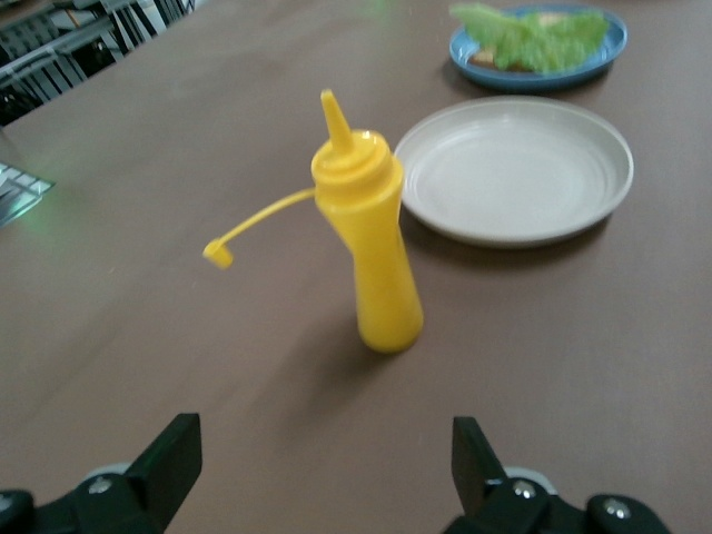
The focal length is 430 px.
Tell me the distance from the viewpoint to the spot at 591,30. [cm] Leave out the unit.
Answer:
47.0
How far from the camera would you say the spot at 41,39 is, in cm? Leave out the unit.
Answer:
123.4
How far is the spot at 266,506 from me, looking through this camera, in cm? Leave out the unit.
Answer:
24.3
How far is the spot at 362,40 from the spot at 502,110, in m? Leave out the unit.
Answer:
0.325
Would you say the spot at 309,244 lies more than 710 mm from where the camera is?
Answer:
no
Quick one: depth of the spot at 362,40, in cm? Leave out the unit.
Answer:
65.5
